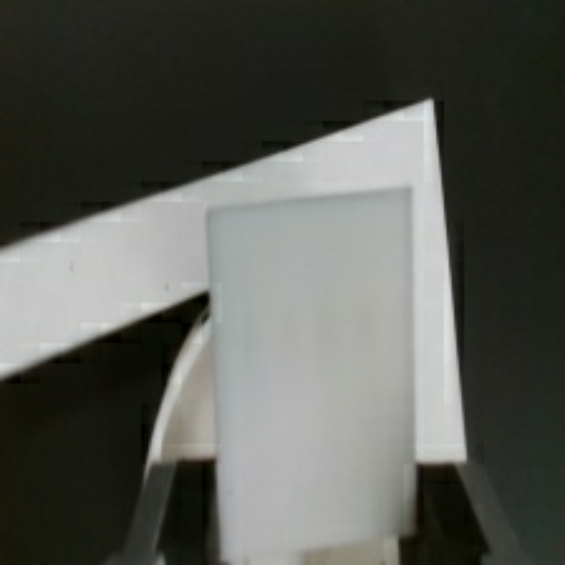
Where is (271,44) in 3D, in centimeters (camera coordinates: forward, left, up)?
(16.4, 0.6, 5.4)

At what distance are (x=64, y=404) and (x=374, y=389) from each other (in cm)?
12.1

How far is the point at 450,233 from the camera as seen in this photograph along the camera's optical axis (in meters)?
0.19

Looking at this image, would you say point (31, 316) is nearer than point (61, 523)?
Yes

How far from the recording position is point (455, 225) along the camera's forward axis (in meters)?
0.19

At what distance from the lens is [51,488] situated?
15.6 centimetres

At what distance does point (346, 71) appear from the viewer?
0.562 feet

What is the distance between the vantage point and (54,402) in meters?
0.15

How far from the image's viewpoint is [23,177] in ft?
0.48

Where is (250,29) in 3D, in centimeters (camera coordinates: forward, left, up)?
(16.2, 1.4, 5.7)

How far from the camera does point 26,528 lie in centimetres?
15.5

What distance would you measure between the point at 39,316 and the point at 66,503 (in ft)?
0.18

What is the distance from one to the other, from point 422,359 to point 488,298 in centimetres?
6.0

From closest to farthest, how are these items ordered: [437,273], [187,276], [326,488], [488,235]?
[326,488], [187,276], [437,273], [488,235]

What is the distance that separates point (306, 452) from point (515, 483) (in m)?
0.15

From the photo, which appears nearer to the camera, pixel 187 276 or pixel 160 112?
pixel 187 276

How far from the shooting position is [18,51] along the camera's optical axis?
0.476 feet

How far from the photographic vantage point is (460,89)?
0.599 ft

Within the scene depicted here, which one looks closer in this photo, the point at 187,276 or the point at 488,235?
the point at 187,276

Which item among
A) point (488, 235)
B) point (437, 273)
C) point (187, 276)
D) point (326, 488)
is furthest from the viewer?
point (488, 235)

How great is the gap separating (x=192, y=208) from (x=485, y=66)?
140 mm

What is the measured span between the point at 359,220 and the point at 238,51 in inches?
3.24

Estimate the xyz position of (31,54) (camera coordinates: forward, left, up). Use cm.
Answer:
(14.6, 9.3, 4.6)
